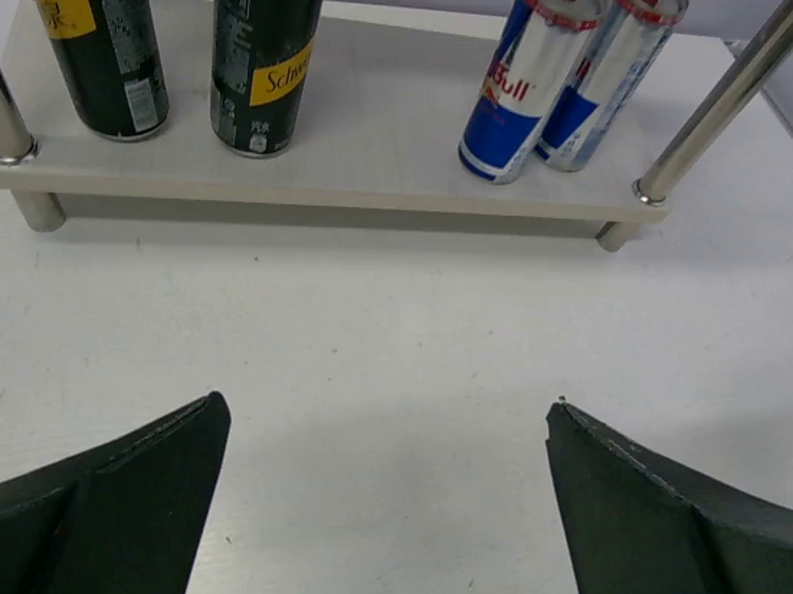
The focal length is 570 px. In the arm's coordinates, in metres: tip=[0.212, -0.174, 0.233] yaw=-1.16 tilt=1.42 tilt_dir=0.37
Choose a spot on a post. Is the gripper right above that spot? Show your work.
Post: at (9, 144)
Going straight down, the gripper lands at: (301, 557)
Error right in the image ≈ -0.204 m
Error up in the image ≈ 0.206 m
Image right, in the arm's axes = (cos(yaw), sin(yaw)) = (cos(-1.16), sin(-1.16)) = (0.399, -0.917)
Image up, in the arm's axes = (-sin(yaw), cos(yaw)) = (0.917, 0.399)
Move = error right × image right + error up × image up = -0.204 × (0.399, -0.917) + 0.206 × (0.917, 0.399) = (0.108, 0.269) m
Goal = tip + move = (0.212, -0.174) + (0.108, 0.269) = (0.320, 0.095) m
Length of the move = √(0.108² + 0.269²) = 0.290 m
Lined up (within 0.02 m)? 0.290 ≥ 0.02, so no
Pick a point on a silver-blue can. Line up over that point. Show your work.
Silver-blue can: at (546, 33)
Going straight down, the gripper lands at: (301, 557)
Error right in the image ≈ 0.092 m
Error up in the image ≈ 0.264 m
Image right, in the arm's axes = (cos(yaw), sin(yaw)) = (cos(-1.16), sin(-1.16)) = (0.399, -0.917)
Image up, in the arm's axes = (-sin(yaw), cos(yaw)) = (0.917, 0.399)
Move = error right × image right + error up × image up = 0.092 × (0.399, -0.917) + 0.264 × (0.917, 0.399) = (0.279, 0.021) m
Goal = tip + move = (0.212, -0.174) + (0.279, 0.021) = (0.491, -0.153) m
Length of the move = √(0.279² + 0.021²) = 0.280 m
Lined up to begin with (within 0.02 m)? 0.280 ≥ 0.02, so no
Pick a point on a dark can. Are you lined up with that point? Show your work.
Dark can: at (264, 33)
Going straight down, the gripper lands at: (301, 557)
Error right in the image ≈ -0.064 m
Error up in the image ≈ 0.241 m
Image right, in the arm's axes = (cos(yaw), sin(yaw)) = (cos(-1.16), sin(-1.16)) = (0.399, -0.917)
Image up, in the arm's axes = (-sin(yaw), cos(yaw)) = (0.917, 0.399)
Move = error right × image right + error up × image up = -0.064 × (0.399, -0.917) + 0.241 × (0.917, 0.399) = (0.195, 0.155) m
Goal = tip + move = (0.212, -0.174) + (0.195, 0.155) = (0.407, -0.019) m
Length of the move = √(0.195² + 0.155²) = 0.249 m
Lined up (within 0.02 m)? 0.249 ≥ 0.02, so no
